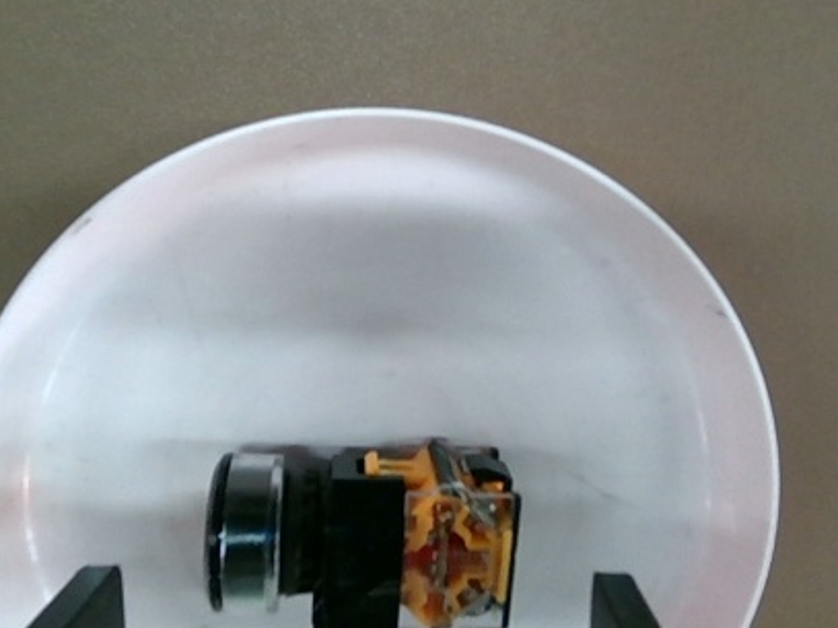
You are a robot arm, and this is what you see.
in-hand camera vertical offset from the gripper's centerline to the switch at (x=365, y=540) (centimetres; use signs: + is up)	0.8
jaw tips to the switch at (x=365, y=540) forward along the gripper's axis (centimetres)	0.7
